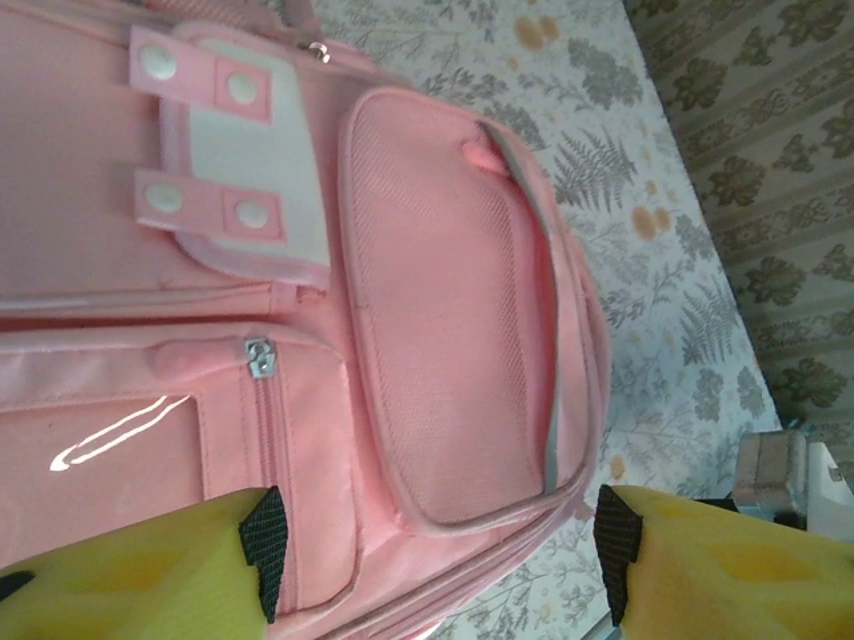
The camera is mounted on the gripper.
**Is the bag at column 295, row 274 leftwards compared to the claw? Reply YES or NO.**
YES

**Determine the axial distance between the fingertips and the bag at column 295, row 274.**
I'd say 5.0 in.

